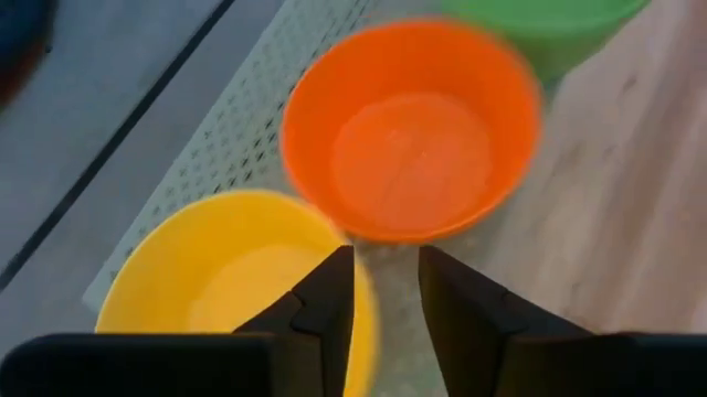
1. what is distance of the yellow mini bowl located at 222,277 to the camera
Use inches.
7.5 inches or so.
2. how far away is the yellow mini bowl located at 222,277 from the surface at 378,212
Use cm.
I get 9.1 centimetres.
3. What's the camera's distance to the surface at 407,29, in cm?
Looks like 19.0 centimetres.
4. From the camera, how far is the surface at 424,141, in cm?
Around 20.3 centimetres.
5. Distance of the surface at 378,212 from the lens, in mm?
It's about 194 millimetres away.
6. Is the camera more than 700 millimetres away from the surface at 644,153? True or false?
False
